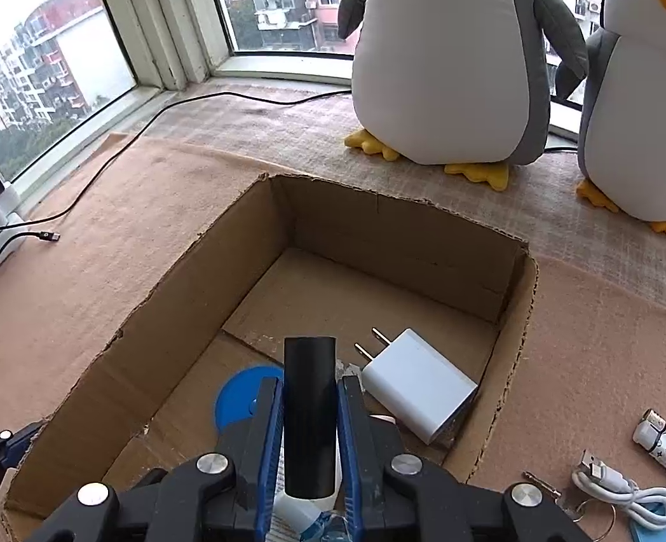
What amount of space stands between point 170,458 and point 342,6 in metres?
0.379

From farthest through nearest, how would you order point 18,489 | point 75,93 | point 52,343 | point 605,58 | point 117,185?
point 75,93, point 117,185, point 52,343, point 605,58, point 18,489

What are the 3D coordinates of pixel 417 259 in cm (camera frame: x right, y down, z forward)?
(4.8, -0.6, 22.2)

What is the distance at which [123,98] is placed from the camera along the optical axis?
501 mm

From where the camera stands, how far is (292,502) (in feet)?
0.454

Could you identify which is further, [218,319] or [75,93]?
[75,93]

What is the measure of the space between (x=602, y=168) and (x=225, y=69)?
1.655 feet

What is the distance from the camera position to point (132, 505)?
6.2cm

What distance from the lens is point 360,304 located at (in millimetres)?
236

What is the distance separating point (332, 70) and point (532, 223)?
317 mm

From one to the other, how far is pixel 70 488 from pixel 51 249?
0.269m

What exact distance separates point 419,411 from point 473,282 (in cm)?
8.0

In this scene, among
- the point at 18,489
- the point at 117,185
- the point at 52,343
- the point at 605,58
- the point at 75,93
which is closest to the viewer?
the point at 18,489

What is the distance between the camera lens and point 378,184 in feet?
1.039

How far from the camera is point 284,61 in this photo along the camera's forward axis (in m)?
0.487

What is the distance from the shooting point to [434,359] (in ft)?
0.589

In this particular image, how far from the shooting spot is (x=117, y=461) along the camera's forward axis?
0.603 feet

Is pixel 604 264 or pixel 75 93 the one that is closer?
pixel 604 264

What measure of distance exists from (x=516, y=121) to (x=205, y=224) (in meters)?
0.262

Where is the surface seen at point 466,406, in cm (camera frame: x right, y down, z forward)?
(6.6, 6.6, 17.7)

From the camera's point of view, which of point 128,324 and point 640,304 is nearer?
point 128,324

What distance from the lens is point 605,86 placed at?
21.5 cm

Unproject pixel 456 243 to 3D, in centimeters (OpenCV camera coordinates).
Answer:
(6.5, -1.4, 19.8)
